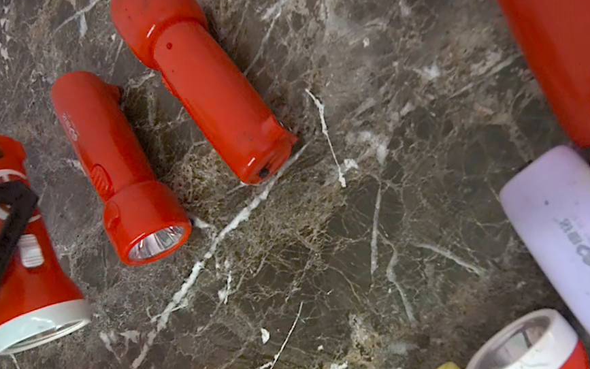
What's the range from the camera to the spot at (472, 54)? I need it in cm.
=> approx. 22 cm
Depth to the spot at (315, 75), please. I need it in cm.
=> approx. 26 cm
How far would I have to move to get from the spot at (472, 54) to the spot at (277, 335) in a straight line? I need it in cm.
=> approx. 17 cm
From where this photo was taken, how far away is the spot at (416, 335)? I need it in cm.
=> approx. 22 cm
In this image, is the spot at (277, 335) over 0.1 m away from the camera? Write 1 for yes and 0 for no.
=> 1
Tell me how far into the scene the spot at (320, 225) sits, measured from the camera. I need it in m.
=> approx. 0.25 m
